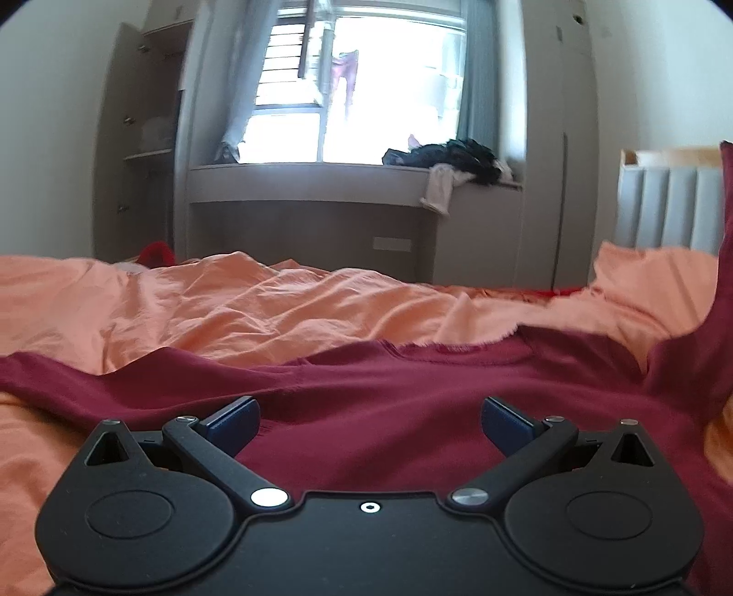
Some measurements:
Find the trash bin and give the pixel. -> I can't find the trash bin in this picture.
